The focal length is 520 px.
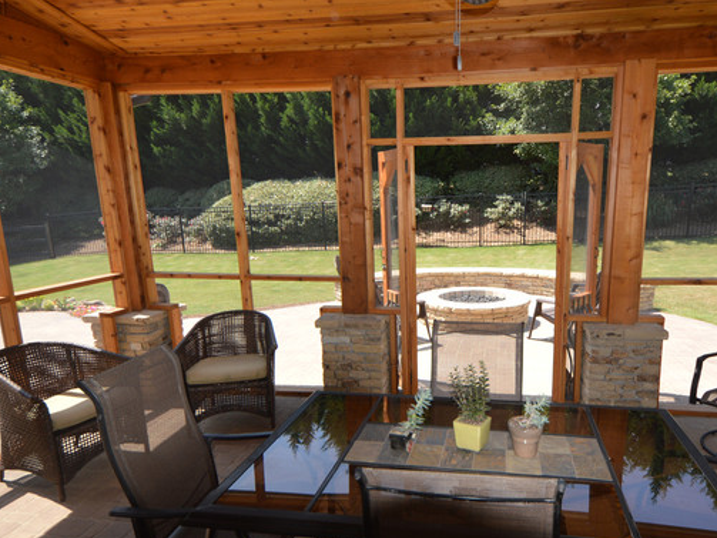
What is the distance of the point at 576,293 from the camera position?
501 cm

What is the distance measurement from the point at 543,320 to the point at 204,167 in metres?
12.6

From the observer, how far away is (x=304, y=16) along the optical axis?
154 inches

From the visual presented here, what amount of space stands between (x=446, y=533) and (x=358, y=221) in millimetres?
3351

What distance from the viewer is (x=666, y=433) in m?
2.25

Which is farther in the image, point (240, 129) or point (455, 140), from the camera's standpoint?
point (240, 129)

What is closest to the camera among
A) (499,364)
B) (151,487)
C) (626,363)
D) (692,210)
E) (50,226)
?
(151,487)

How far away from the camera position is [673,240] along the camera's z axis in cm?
1234

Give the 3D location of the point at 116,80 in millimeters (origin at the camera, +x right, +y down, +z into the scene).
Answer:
(-2067, -1640, 5185)

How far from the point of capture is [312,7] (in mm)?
3796

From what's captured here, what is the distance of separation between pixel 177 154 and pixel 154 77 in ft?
41.2

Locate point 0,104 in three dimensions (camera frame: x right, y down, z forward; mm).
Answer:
(-10082, -4625, 17388)

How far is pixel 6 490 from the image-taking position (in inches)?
145

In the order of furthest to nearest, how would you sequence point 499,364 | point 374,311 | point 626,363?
point 374,311 > point 626,363 > point 499,364

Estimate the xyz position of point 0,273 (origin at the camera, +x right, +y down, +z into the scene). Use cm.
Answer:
(-252, 7, 423)

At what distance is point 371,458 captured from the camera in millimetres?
2209

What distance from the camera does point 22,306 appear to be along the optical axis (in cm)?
1283

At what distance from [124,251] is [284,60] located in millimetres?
2398

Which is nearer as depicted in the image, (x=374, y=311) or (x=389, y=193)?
(x=374, y=311)

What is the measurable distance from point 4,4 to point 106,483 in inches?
134

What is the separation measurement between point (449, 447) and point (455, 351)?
104 centimetres

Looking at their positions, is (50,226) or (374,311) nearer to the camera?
(374,311)

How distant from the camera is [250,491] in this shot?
2054mm
